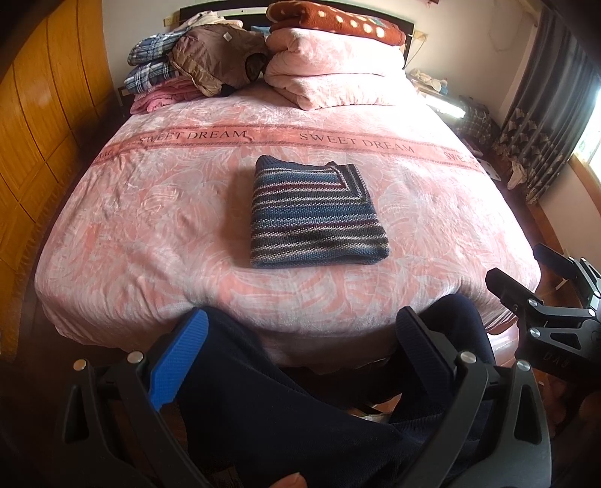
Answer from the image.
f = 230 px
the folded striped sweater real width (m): 0.243
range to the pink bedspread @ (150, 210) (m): 0.468
